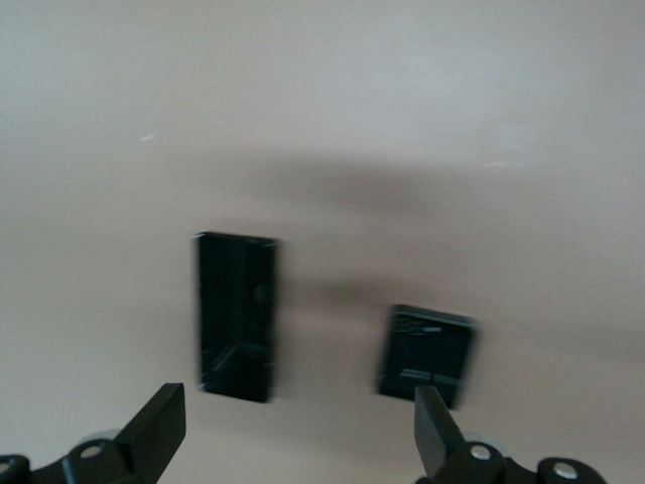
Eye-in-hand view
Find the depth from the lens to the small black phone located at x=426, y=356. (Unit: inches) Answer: I'd estimate 12.7 inches.
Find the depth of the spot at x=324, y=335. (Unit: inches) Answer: About 13.6 inches.
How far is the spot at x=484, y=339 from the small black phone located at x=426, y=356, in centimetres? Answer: ~5.0 centimetres
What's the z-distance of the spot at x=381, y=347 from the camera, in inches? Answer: Depth: 13.4 inches.
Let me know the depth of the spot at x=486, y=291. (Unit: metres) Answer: That's 0.311 metres.
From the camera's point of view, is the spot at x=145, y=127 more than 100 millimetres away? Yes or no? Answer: Yes
